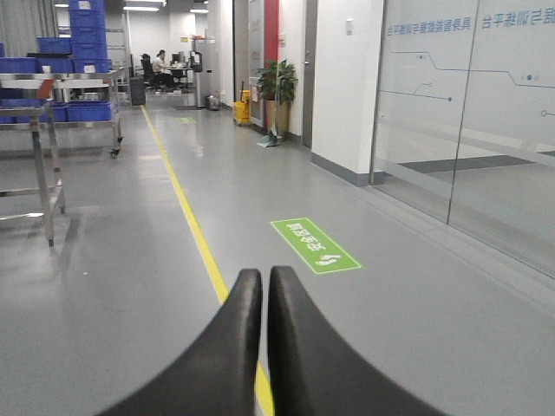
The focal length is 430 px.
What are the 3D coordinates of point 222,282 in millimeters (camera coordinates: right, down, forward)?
(-228, 446, 2042)

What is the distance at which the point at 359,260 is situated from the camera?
7.459 ft

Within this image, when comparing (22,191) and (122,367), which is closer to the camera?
(122,367)

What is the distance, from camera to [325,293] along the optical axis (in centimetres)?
194.9

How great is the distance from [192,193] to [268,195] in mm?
593

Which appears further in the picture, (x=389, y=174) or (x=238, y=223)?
(x=389, y=174)

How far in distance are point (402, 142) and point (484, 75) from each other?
81.6 cm

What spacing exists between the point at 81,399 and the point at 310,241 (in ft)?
4.85

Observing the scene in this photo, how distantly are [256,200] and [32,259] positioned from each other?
4.967ft

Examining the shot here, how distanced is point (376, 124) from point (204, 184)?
149.8 cm

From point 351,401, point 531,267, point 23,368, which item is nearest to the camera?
point 351,401

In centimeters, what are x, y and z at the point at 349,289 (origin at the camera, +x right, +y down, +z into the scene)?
(36.4, 46.5, 198.7)

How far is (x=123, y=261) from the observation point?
87.99 inches

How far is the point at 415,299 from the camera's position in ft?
6.26

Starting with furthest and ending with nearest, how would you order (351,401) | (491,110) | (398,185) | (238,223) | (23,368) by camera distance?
(398,185) > (238,223) > (491,110) > (23,368) > (351,401)

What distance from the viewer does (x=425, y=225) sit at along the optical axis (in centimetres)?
276.3

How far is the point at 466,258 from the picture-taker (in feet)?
7.60

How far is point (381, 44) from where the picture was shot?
3341 millimetres

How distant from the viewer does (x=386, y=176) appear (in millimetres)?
3390

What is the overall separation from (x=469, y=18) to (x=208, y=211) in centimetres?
199.9

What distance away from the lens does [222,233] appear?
8.506 feet

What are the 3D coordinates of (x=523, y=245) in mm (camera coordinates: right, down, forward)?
(1327, 300, 2275)

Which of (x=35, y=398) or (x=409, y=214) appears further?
(x=409, y=214)
